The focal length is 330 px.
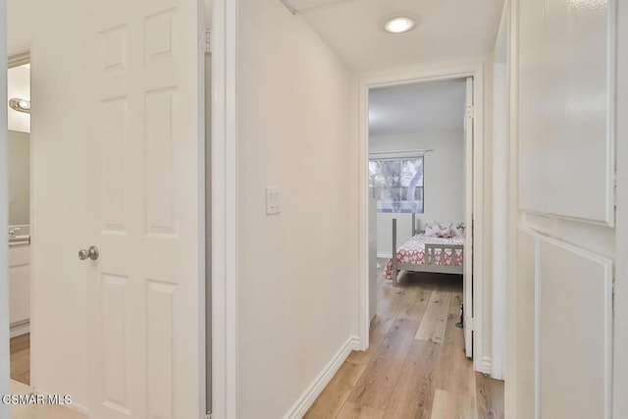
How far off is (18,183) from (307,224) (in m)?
2.94

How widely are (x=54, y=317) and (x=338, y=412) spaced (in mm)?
1732

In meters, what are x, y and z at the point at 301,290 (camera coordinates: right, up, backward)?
(-0.07, -0.46, -1.85)

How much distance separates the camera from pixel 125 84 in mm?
1436

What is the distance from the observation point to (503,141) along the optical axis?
2166 millimetres

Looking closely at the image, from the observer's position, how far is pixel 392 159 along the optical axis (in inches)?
254

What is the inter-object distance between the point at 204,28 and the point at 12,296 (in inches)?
121

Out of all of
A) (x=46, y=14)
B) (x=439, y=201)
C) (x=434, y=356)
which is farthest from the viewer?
(x=439, y=201)

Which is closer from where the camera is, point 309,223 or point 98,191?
point 98,191

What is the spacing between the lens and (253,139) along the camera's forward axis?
1.42 metres

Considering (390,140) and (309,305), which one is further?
(390,140)

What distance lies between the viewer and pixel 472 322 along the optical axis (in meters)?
2.42

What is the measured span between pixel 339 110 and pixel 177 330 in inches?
69.6

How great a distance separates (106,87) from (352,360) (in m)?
2.31

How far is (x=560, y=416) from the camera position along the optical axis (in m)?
0.67

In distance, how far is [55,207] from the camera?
188 cm

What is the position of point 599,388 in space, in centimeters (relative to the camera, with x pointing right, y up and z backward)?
(43, -27, -50)

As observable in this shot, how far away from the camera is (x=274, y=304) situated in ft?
5.17

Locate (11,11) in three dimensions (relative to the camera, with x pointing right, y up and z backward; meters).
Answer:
(-1.89, 1.24, -2.03)

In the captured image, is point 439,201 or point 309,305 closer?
point 309,305

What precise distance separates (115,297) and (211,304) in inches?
20.5

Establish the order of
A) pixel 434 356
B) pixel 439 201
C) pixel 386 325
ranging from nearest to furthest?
1. pixel 434 356
2. pixel 386 325
3. pixel 439 201

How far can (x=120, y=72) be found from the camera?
1.45 m
